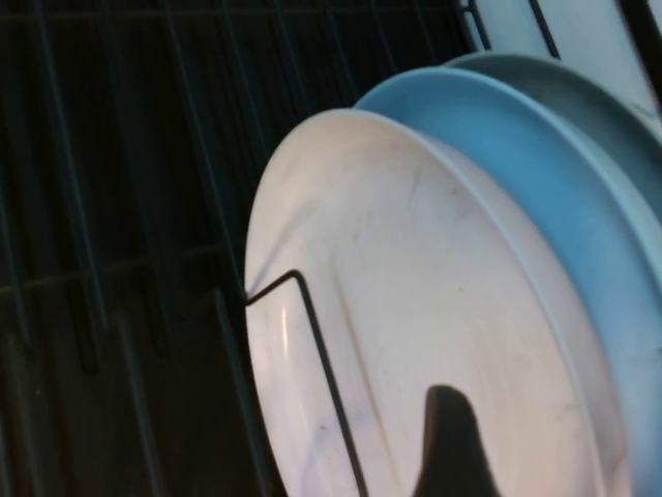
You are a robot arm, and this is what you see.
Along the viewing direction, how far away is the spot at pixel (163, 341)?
320 mm
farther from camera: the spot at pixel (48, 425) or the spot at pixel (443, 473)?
the spot at pixel (48, 425)
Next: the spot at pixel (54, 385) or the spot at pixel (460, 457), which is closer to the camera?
the spot at pixel (460, 457)
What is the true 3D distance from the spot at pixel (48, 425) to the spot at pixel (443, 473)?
254 mm
